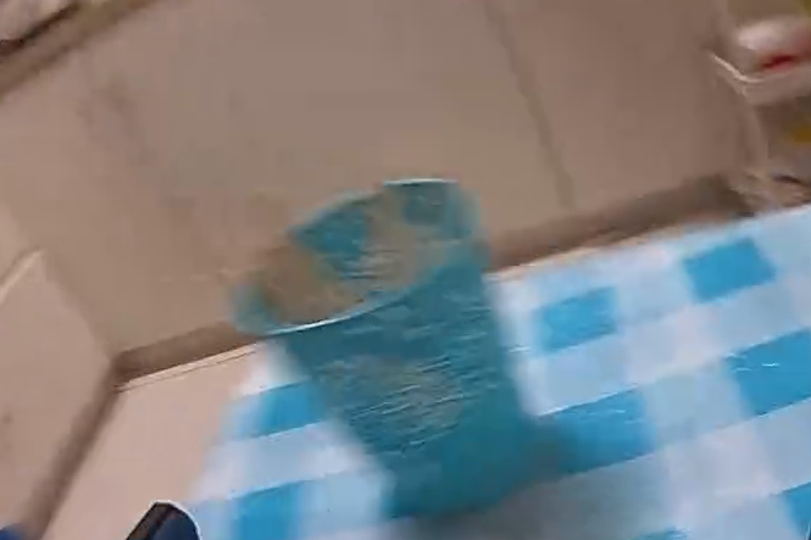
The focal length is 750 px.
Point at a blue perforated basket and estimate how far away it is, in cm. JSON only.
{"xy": [462, 429], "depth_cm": 39.3}
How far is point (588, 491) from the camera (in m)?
0.412
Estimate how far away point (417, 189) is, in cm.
43.0
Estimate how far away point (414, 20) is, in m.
1.203
